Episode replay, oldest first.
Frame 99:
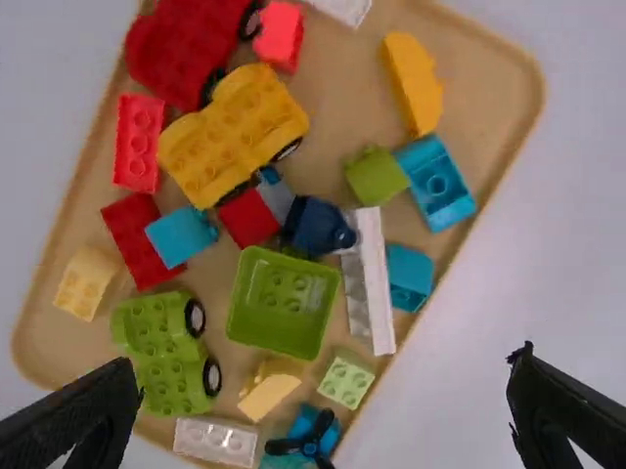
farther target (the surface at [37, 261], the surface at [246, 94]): surface at [37, 261]
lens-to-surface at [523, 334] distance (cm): 28
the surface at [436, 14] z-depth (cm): 25
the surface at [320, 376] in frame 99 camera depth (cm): 30
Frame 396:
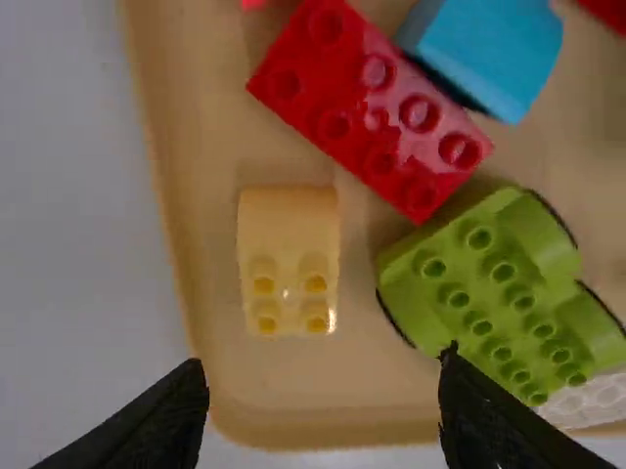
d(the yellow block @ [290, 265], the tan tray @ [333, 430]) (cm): 10
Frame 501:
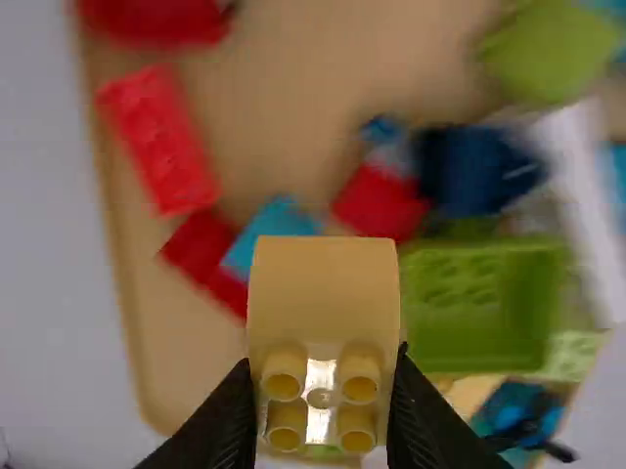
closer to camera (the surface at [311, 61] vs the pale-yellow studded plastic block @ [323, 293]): pale-yellow studded plastic block @ [323, 293]
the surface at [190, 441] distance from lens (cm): 6
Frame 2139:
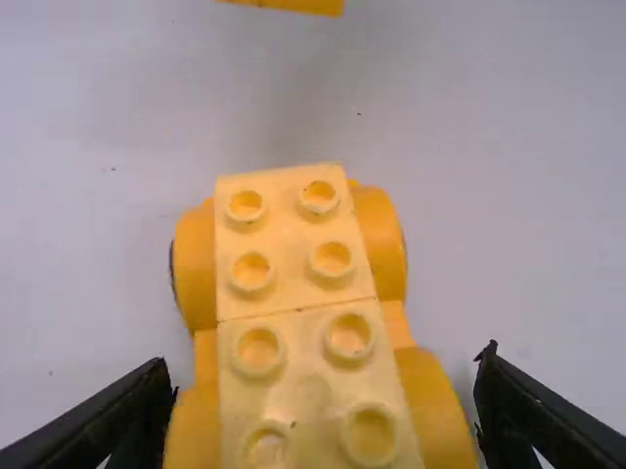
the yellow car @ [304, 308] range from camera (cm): 7
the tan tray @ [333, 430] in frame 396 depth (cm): 19
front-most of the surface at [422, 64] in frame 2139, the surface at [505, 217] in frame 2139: surface at [505, 217] in frame 2139
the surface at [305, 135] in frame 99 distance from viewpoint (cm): 27
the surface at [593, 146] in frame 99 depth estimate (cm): 26
